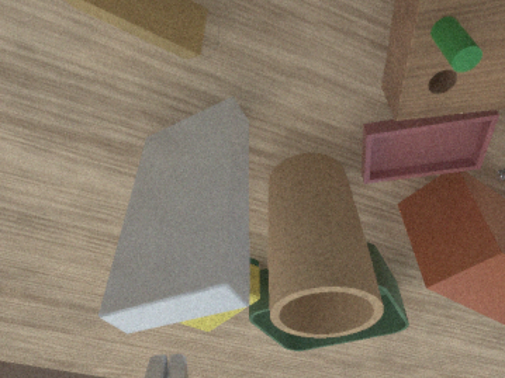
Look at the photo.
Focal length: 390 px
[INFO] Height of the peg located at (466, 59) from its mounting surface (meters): 0.026
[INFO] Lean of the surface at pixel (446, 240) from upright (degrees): 0
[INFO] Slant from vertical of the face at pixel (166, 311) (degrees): 90
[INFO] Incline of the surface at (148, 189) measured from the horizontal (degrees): 90
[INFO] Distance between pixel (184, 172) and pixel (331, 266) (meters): 0.090
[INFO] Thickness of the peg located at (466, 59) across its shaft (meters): 0.010
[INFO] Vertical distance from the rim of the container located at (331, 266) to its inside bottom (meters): 0.100
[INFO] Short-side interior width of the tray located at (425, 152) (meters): 0.035
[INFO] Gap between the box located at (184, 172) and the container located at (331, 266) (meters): 0.038
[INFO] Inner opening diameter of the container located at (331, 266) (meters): 0.050
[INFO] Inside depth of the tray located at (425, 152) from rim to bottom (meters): 0.008
